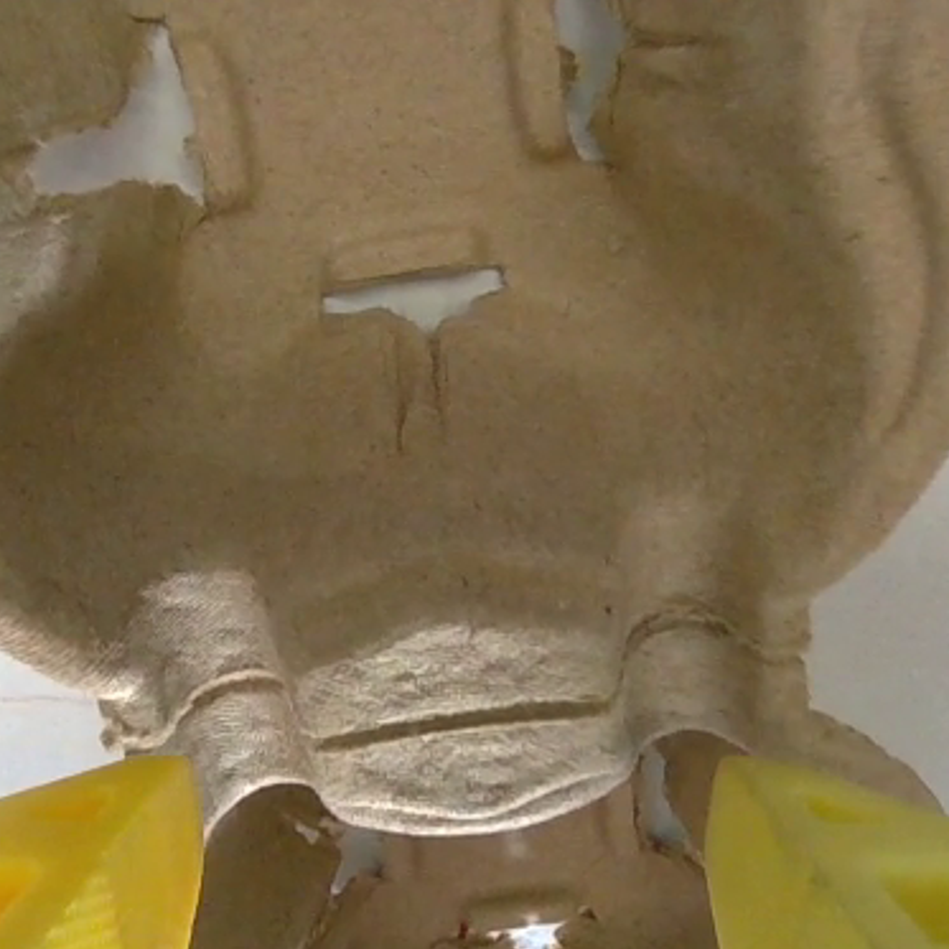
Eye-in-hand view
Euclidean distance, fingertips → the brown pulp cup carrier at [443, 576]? Approximately 2.3 centimetres
